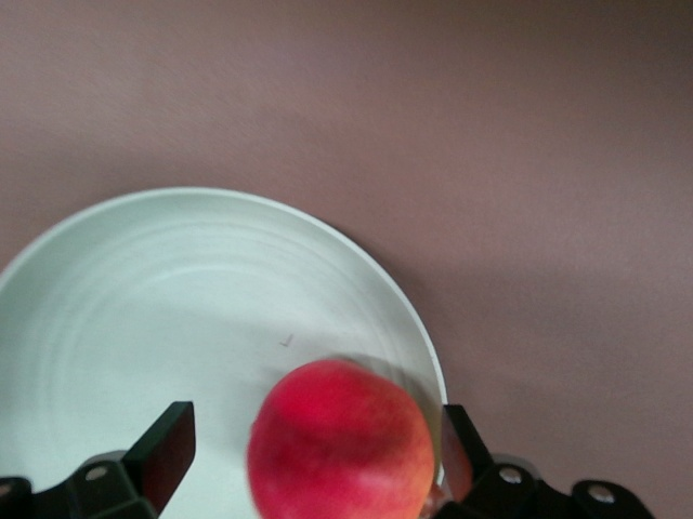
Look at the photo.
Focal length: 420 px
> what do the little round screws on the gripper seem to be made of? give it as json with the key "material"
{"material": "metal"}
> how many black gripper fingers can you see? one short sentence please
there are two black gripper fingers.
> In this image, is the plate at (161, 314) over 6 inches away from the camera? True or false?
true
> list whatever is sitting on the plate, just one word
fruit
